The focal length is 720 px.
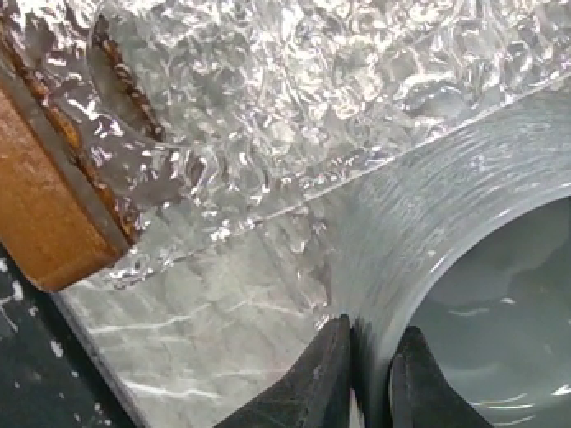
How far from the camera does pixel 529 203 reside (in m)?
0.116

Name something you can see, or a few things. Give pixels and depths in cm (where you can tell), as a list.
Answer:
- tray [234,7]
- brown handle [4,139]: 14.7 cm

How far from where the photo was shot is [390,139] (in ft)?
0.505

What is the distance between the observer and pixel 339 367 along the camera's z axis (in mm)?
117

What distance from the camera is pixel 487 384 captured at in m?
0.189

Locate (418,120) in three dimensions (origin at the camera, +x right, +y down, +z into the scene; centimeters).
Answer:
(2.9, -2.0, 15.2)

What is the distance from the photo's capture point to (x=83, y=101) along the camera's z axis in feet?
0.514

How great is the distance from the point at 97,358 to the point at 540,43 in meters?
0.175

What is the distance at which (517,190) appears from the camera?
120 millimetres

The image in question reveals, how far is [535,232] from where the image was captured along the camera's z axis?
198 millimetres

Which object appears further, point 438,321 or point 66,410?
point 66,410

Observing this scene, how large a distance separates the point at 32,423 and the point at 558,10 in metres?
0.212

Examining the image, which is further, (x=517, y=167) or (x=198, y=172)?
(x=198, y=172)

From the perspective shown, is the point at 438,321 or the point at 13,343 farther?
the point at 13,343

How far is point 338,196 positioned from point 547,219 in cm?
6.5

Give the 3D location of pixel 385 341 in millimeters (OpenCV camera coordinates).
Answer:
(18, 22, 123)

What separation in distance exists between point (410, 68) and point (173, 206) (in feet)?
0.193

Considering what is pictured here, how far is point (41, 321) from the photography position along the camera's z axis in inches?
9.63
